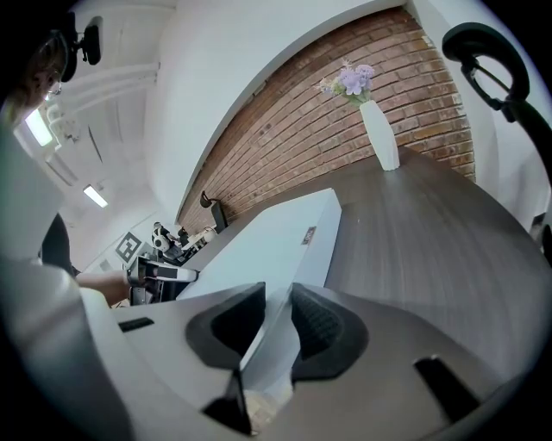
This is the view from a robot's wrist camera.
Q: Give the pixel coordinates of a brick wall. Write "N/A" for anything that's not in the picture.
A: (302, 129)
